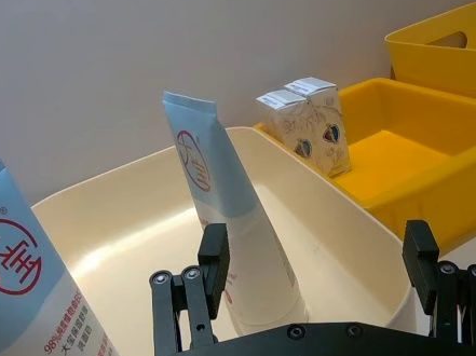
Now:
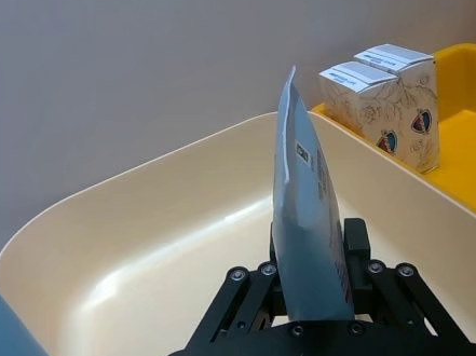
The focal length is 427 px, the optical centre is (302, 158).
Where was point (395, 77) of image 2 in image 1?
[305, 99]
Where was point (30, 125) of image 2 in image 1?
[39, 135]
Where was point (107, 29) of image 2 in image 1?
[98, 66]
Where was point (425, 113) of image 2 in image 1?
[334, 127]
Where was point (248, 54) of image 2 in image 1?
[203, 85]
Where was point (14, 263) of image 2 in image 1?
hidden
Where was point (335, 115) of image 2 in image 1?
[268, 130]
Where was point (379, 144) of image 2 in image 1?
[296, 149]
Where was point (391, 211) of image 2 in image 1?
[296, 193]
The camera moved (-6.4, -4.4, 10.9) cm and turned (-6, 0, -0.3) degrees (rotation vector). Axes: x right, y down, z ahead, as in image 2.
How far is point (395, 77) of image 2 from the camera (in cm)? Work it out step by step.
Same point in image 1: (305, 99)
Lens distortion: small
Without the rotation = (305, 99) rotated by (6, 0, 0.3) degrees = (305, 53)
Disparity in x = 305 − 395 = -90 px
Pixels from centre = 305 − 302 = 3 px
Depth = (focal length × move right − pixels from centre × move ahead) ÷ disparity = (427 × (-6.4) − 3 × 10.9) ÷ (-90) = (-2732.8 − 32.7) ÷ (-90) = -2765.5 ÷ (-90) = 30.7 cm
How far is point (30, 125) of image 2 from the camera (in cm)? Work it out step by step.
Same point in image 1: (39, 135)
Lens distortion: small
Without the rotation = (39, 135) rotated by (6, 0, 0.3) degrees = (36, 88)
Disparity in y = 88 − 125 = -37 px
Pixels from centre = 88 − 158 = -70 px
Depth = (focal length × move down − pixels from centre × move ahead) ÷ disparity = (427 × (-4.4) − (-70) × 10.9) ÷ (-37) = (-1878.8 − (-763)) ÷ (-37) = -1115.8 ÷ (-37) = 30.2 cm
